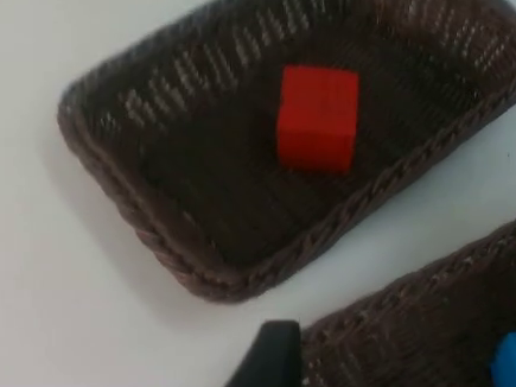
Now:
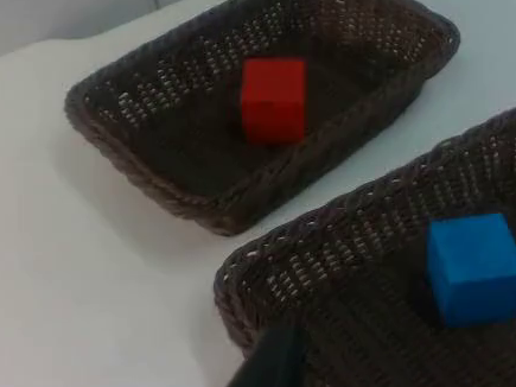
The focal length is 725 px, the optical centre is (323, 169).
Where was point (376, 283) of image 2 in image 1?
[429, 378]
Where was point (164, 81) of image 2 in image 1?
[181, 74]
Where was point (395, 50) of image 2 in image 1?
[465, 52]
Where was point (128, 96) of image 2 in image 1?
[137, 95]
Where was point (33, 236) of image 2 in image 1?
[18, 266]
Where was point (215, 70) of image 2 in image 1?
[243, 60]
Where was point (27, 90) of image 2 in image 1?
[13, 55]
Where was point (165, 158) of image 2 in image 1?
[179, 176]
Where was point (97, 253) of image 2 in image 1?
[95, 297]
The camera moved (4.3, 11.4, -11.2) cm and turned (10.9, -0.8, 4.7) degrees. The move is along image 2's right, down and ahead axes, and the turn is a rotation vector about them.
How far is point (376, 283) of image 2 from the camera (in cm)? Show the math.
Same point in image 1: (429, 378)
Lens distortion: small
Corrected for the turn = (429, 378) rotated by (-10.9, 0.8, -4.7) degrees = (472, 528)
Shift in y = 528 - 283 = 245 px
Pixels from centre = 528 - 169 = 359 px
Depth = (focal length · move down - pixels from centre · move ahead) / shift = (725 · 11.4 - 359 · (-11.2)) / 245 = (8265 - (-4020.8)) / 245 = 12285.8 / 245 = 50.1 cm
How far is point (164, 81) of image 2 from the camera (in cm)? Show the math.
Same point in image 1: (181, 74)
Lens distortion: small
Corrected for the turn = (181, 74) rotated by (-10.9, 0.8, -4.7) degrees = (191, 224)
Shift in y = 224 - 81 = 143 px
Pixels from centre = 224 - 169 = 55 px
Depth = (focal length · move down - pixels from centre · move ahead) / shift = (725 · 11.4 - 55 · (-11.2)) / 143 = (8265 - (-616)) / 143 = 8881 / 143 = 62.1 cm
